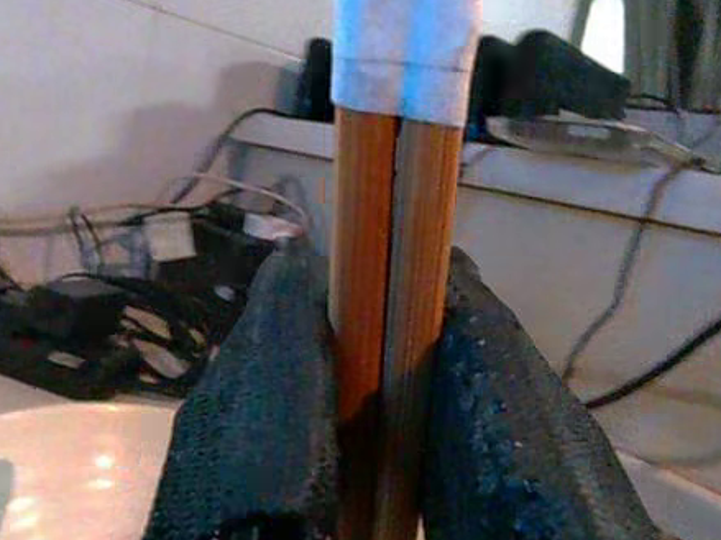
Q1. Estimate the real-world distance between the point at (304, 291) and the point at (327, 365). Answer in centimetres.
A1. 1.3 cm

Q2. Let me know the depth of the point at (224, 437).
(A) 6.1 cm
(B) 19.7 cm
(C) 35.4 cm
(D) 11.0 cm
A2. A

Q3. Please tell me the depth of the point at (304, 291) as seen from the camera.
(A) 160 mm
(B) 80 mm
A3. B

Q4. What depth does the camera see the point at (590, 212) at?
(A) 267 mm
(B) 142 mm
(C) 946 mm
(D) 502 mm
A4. D

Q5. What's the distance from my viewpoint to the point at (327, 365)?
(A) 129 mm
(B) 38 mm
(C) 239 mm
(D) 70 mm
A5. D

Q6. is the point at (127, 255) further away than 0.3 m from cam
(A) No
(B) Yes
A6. B

